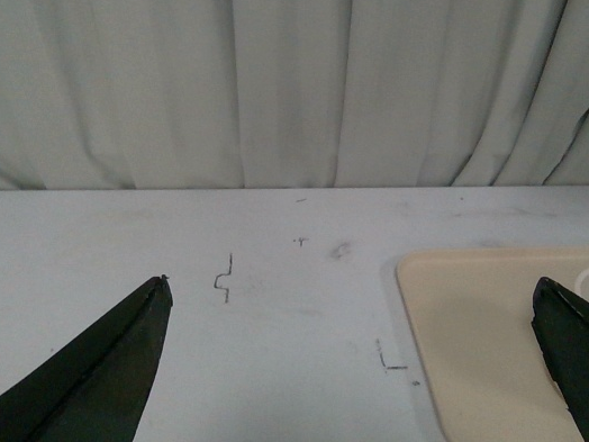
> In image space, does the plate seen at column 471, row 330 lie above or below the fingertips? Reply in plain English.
The plate seen at column 471, row 330 appears below the fingertips in the photo.
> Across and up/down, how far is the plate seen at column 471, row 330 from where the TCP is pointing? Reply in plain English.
The offset is 5.6 in right and 9.7 in down.
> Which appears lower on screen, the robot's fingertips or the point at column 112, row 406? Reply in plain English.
In the picture, the point at column 112, row 406 appears lower than the robot's fingertips.
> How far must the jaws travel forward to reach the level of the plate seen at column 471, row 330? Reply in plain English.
Roughly 7.9 in.
